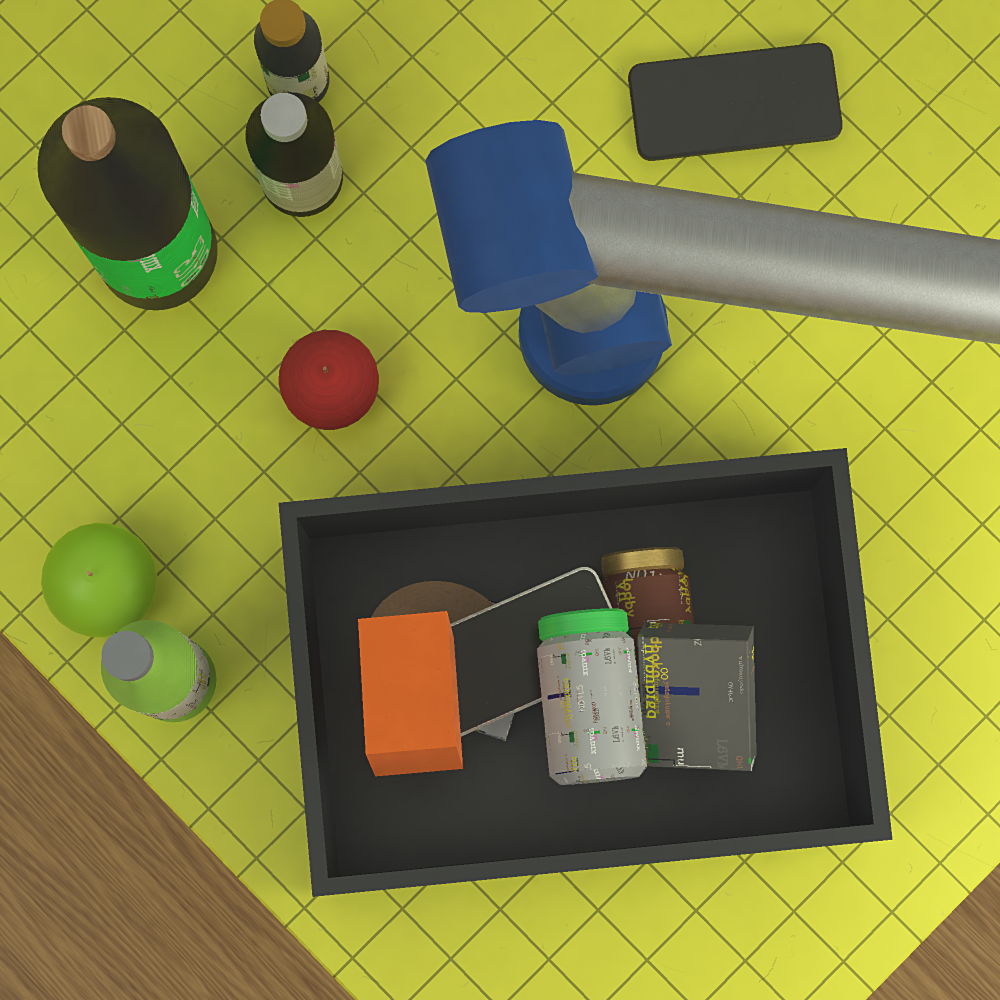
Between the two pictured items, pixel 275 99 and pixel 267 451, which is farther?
pixel 267 451

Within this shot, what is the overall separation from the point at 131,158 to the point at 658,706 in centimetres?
49.6

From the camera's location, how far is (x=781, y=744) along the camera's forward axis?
1.773 meters

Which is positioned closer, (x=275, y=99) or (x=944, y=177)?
(x=275, y=99)

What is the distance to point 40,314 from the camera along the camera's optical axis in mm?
1819

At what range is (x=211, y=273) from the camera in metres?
1.819

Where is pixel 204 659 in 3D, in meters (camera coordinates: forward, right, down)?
(1.725, -0.202, 0.109)

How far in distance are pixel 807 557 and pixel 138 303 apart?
50.9 centimetres

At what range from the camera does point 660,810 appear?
176.7 centimetres

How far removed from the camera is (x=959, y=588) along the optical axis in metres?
1.791

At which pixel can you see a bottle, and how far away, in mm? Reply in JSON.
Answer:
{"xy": [294, 154], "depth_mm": 1704}

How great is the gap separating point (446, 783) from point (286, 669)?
0.139 metres

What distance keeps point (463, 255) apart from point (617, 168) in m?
0.457

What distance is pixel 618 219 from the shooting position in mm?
1411

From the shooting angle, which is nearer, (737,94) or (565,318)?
(565,318)

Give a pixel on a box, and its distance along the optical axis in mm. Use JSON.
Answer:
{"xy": [698, 695], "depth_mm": 1670}

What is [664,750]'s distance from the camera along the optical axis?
168.8 centimetres

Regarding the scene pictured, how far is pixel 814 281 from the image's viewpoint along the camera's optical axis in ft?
4.729

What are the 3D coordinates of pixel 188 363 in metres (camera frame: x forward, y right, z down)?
(1.814, -0.224, -0.098)
